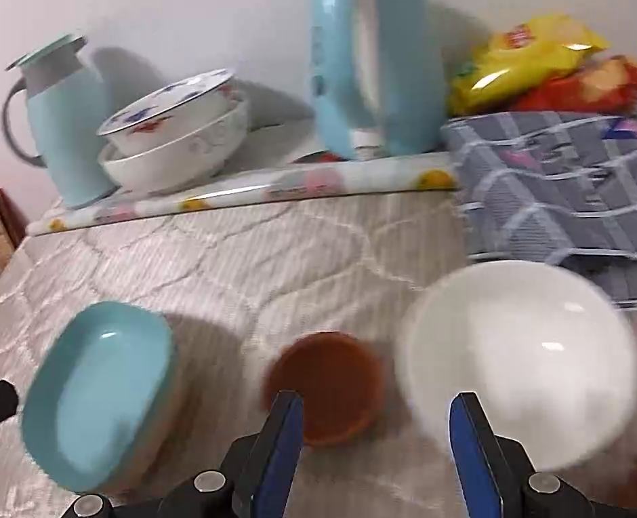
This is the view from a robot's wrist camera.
- Depth order question: does the spot at pixel column 629, row 170 come after the spot at pixel column 331, row 460 going away from the camera?
= Yes
- For the log: distance between the spot at pixel column 331, row 460 and the spot at pixel column 344, row 465 (centimetres)? Just the number.
= 0.9
- From where this photo was taken, how far away is the spot at pixel column 344, row 465 (centimetres)? Just the number.
= 21.6
- Please report the distance between the lens and the spot at pixel column 36, row 207. (in centimetres) Just the number.
= 75.5
- Say the depth of the spot at pixel column 432, row 260. (in centimetres) Just the number.
= 31.2
- Guess how far the spot at pixel column 263, row 72 is from the lens. (in centimetres) Just the number.
= 51.7
